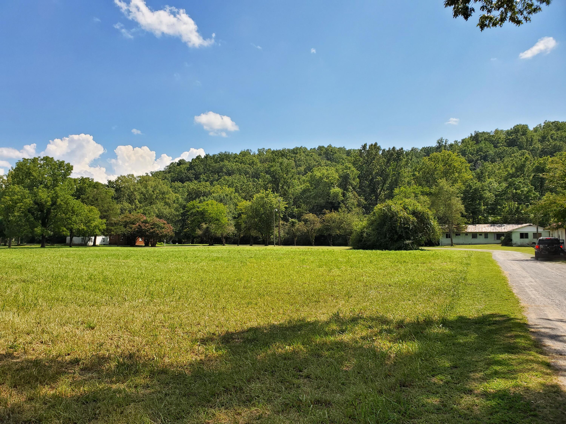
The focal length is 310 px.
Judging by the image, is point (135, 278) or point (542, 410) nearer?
point (542, 410)

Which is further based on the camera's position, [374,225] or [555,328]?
[374,225]

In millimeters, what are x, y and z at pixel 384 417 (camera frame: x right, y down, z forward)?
(961, 1946, 2896)

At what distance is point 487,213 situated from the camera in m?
72.3

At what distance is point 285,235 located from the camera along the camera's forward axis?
217 ft

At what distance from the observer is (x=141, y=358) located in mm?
4305

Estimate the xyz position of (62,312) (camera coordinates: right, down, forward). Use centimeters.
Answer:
(-487, 221, 675)

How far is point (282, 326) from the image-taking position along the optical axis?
5820mm

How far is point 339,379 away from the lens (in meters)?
3.65

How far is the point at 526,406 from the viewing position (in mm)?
3014

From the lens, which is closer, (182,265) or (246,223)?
(182,265)

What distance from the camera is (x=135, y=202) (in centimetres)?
7338

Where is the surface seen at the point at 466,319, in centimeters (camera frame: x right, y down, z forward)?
(378, 222, 632)

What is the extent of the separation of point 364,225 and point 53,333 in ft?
113

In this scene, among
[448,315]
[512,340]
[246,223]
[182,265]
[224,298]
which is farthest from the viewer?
[246,223]

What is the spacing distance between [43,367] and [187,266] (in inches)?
453

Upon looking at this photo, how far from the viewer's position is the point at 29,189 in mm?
43156

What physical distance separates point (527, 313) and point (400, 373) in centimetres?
506

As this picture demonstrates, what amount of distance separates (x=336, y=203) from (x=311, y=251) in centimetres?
4904

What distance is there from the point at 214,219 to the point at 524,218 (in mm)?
67921

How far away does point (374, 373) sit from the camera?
3814 mm

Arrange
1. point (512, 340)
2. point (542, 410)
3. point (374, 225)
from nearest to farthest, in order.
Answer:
1. point (542, 410)
2. point (512, 340)
3. point (374, 225)

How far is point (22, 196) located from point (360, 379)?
170 feet
